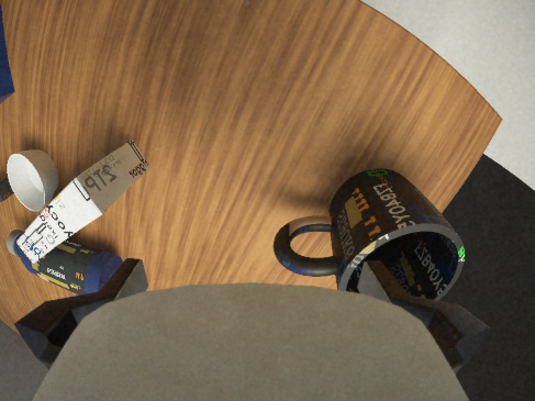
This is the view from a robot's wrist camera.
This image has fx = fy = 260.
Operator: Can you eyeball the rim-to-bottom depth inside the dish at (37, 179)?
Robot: 0.021 meters
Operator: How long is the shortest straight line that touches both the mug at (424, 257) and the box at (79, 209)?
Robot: 0.093 meters
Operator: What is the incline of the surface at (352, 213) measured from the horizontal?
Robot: 88 degrees
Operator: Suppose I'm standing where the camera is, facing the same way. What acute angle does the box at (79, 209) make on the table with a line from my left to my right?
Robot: 27 degrees
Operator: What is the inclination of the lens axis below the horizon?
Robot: 60 degrees
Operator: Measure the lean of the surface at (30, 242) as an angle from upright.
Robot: 90 degrees
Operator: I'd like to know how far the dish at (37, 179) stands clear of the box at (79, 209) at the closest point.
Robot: 0.005 meters
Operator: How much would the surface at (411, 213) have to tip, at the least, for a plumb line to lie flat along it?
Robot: 1 degree
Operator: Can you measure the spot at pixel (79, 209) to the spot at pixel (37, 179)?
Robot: 0.131 meters
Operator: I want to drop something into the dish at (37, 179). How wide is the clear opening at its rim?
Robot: 0.054 meters
